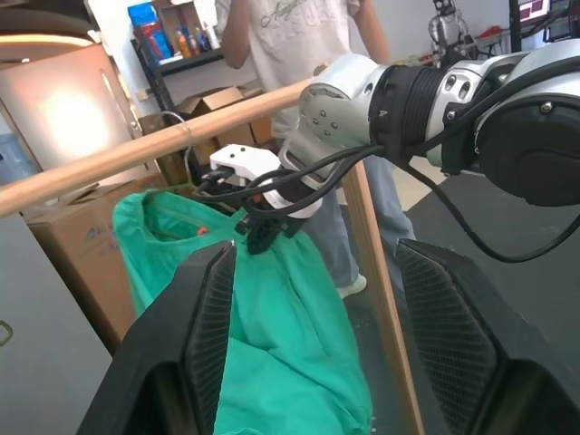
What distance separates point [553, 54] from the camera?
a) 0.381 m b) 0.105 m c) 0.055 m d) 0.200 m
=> d
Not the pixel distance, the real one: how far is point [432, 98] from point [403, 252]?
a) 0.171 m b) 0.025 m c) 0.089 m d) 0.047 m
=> a
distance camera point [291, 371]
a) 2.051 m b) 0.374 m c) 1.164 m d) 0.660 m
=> b
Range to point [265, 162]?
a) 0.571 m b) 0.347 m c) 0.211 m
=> b
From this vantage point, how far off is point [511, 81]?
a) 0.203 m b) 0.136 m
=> a
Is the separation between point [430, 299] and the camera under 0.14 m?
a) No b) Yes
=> b
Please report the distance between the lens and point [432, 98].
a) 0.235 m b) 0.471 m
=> a
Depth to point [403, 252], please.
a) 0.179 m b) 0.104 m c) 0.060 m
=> b
